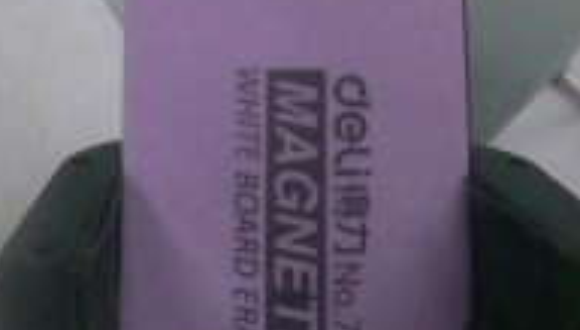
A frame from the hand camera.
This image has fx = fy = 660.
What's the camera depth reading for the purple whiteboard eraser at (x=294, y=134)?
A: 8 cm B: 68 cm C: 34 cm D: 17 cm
A
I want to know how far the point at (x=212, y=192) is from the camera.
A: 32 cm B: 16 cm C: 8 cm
C
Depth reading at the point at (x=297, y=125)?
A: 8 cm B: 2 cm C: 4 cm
A
